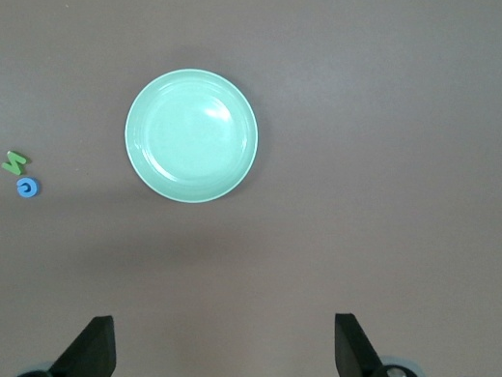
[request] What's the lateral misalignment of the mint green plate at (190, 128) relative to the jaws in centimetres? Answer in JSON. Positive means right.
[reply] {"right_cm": -8}
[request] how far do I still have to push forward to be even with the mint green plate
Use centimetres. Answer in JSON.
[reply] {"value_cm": 43}
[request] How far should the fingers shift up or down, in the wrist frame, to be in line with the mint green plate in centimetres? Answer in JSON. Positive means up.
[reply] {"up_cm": 10}
